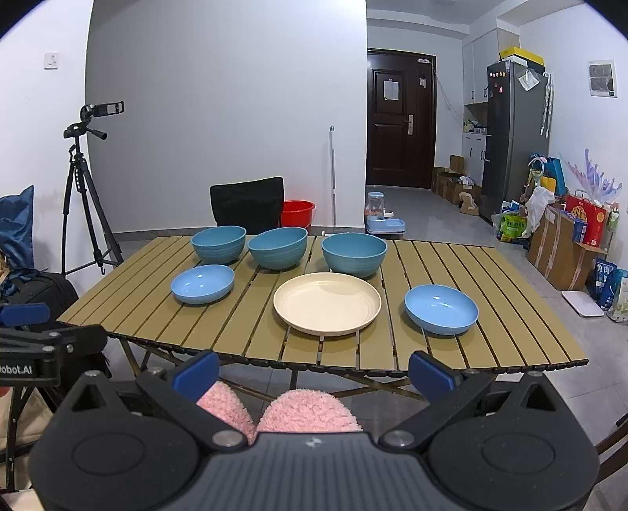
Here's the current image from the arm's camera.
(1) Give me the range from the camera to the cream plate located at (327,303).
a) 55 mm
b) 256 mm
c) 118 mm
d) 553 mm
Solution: d
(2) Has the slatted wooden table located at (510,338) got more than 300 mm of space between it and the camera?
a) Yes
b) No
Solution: a
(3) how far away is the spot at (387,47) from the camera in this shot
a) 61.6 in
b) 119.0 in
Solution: b
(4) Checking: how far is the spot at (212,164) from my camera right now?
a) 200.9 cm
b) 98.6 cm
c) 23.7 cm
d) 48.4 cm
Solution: a
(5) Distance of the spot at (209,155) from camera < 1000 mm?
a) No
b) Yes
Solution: a
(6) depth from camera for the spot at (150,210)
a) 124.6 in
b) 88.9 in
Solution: b
